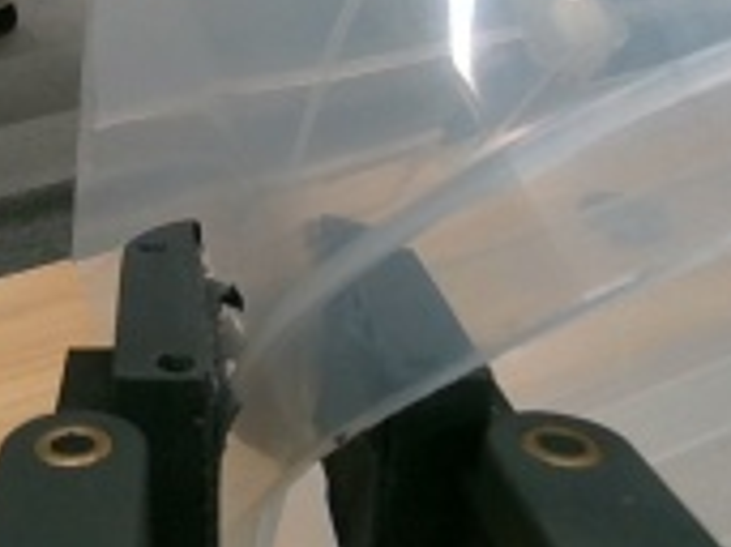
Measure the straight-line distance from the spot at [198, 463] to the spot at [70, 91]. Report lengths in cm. 168.2
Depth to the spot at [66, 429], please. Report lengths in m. 0.071
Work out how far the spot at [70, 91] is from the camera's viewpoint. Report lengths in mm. 1638
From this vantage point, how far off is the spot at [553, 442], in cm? 8.0
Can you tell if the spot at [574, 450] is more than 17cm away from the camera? no
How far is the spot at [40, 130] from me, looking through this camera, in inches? 60.8
